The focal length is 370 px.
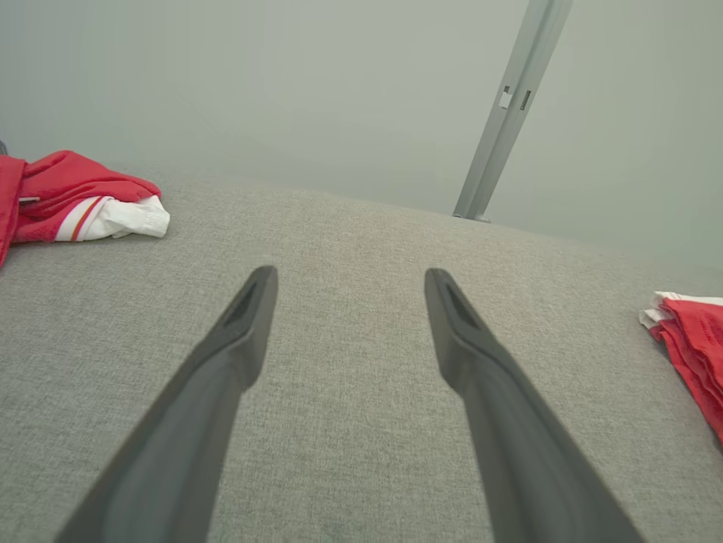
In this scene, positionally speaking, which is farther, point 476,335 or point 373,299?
point 373,299

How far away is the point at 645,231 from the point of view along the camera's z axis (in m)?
0.842

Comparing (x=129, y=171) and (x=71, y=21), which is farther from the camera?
(x=71, y=21)

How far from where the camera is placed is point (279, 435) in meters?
0.189

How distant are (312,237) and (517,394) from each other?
28.8cm

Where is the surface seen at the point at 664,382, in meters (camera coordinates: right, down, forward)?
(0.223, 0.082, 0.278)

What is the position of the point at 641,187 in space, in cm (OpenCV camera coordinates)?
(58.5, -17.6, 78.1)

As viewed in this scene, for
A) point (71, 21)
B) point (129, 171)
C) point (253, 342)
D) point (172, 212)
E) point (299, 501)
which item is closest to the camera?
point (253, 342)

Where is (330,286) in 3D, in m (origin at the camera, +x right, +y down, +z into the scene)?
(-0.024, 0.012, 0.287)

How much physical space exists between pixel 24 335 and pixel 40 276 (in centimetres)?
5.7

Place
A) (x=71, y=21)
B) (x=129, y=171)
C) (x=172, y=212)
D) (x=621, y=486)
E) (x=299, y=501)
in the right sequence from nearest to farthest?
(x=299, y=501), (x=621, y=486), (x=172, y=212), (x=129, y=171), (x=71, y=21)

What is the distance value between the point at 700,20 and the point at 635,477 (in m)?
0.794

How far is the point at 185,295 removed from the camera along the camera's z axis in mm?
249

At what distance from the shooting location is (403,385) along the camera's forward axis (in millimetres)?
228

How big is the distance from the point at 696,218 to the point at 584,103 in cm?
40.0

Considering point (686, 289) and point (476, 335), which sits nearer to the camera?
point (476, 335)

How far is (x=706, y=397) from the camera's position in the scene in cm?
26.5

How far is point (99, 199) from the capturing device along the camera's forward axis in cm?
27.3

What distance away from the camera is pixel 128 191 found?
289 millimetres

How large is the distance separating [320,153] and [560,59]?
0.463 meters

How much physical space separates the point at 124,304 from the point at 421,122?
618 mm

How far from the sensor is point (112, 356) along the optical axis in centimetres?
20.3

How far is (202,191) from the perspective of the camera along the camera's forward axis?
0.386 meters
